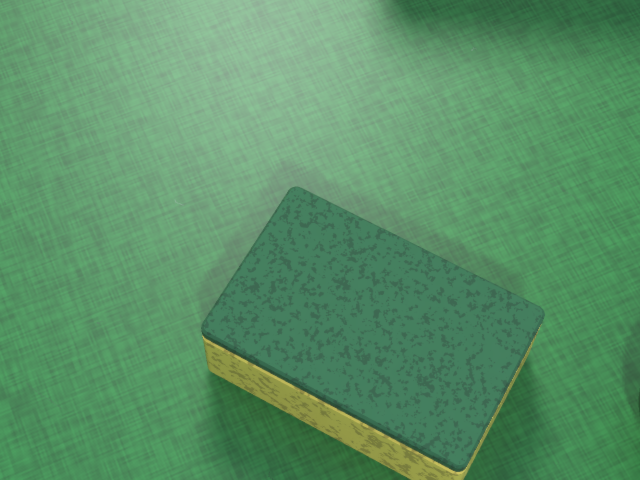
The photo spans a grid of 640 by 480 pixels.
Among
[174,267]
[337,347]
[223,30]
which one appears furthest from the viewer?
[223,30]

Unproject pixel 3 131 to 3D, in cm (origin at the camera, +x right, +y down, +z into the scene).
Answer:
(-13.4, -4.6, 55.6)

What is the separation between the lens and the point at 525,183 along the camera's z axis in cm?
54.9

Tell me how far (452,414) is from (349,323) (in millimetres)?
50

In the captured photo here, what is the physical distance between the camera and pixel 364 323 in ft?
1.560

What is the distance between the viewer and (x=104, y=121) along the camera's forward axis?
55.9cm

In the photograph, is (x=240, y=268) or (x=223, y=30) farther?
(x=223, y=30)

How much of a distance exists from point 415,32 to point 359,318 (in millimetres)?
163

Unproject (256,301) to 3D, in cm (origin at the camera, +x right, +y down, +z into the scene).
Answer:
(-2.3, 2.2, 47.9)

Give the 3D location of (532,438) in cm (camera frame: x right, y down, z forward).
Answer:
(8.1, 7.5, 49.9)

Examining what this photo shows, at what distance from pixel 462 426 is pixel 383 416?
1.09 inches

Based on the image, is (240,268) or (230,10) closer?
(240,268)

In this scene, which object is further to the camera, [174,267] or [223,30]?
[223,30]

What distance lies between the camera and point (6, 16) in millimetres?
582

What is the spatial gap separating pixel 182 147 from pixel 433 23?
12.6cm

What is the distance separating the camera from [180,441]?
49.7 centimetres

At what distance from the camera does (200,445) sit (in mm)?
496

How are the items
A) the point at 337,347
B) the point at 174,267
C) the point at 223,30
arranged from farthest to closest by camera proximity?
the point at 223,30, the point at 174,267, the point at 337,347

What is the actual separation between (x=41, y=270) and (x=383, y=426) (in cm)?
16.0

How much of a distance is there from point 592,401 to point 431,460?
82 millimetres

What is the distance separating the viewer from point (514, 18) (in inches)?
23.08

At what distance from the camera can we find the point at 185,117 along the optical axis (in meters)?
0.561

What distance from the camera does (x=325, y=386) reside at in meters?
0.464
